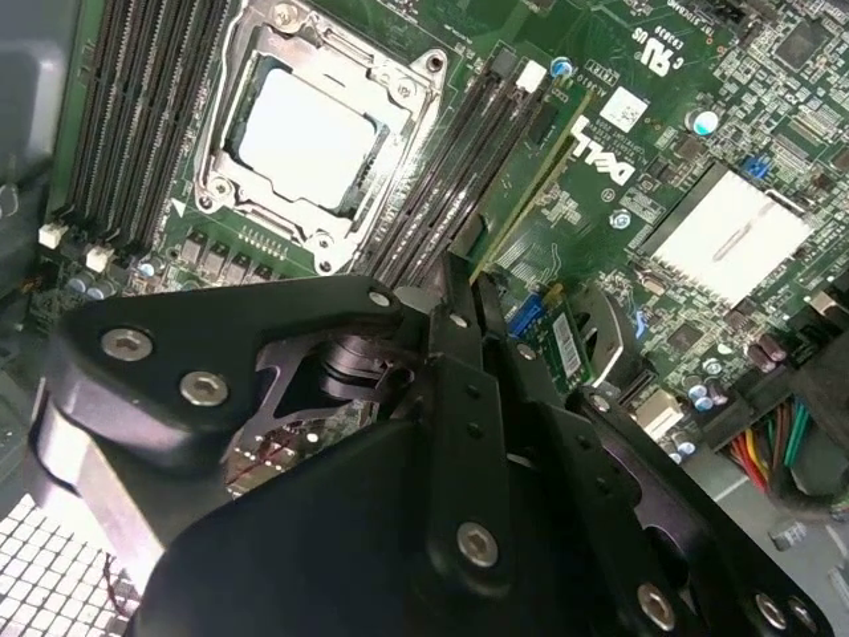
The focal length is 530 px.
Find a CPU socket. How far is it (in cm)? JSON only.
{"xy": [316, 122], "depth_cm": 19.2}
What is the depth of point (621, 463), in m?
0.11
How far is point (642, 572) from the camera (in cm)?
7.0
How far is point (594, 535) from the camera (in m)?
0.07
